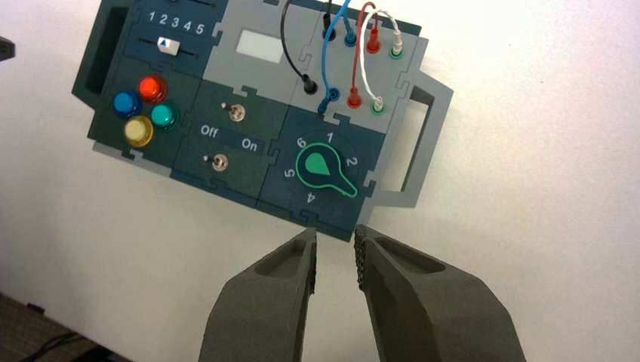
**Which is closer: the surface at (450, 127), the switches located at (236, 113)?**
the switches located at (236, 113)

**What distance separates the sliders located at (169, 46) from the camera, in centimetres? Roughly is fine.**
approximately 33 cm

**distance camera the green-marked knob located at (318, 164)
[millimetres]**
approximately 292 mm

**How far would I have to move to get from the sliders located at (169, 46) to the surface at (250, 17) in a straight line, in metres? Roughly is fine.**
approximately 0.09 m

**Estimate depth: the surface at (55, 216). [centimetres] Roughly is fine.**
approximately 45 cm

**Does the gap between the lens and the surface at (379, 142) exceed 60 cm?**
no

